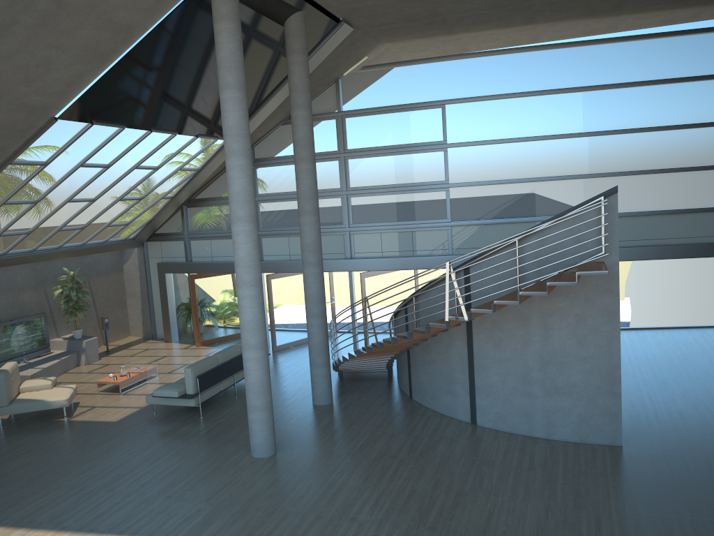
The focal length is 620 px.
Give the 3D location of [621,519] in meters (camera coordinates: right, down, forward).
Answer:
(2.92, 2.77, 6.82)

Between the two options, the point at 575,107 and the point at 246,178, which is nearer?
the point at 246,178

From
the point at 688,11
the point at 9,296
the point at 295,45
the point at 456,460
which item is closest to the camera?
the point at 456,460

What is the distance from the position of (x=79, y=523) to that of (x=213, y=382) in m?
4.15

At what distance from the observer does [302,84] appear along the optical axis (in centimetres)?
1068

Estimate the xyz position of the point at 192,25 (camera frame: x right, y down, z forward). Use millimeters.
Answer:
(-2457, -3610, 9212)

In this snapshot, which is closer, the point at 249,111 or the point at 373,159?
the point at 249,111

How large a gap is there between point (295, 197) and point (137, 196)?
3.71 meters

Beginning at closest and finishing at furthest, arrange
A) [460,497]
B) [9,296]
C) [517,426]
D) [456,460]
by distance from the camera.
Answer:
[460,497] < [456,460] < [517,426] < [9,296]

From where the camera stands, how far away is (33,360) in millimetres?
14875

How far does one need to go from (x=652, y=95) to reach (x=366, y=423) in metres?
9.21

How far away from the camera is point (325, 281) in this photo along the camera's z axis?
16.8 meters

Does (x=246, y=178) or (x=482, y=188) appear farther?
(x=482, y=188)

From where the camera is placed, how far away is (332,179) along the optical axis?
49.0 ft

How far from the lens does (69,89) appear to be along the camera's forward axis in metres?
9.11

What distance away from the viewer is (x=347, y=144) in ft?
48.2

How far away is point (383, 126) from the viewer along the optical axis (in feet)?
47.2

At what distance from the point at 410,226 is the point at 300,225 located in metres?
4.10

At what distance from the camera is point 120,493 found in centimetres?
825

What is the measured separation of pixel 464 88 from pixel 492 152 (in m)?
1.56

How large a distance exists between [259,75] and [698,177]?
31.0ft

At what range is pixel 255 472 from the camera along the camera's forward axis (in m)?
8.63

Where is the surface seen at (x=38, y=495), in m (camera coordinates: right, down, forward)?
(-4.32, 3.07, 8.38)
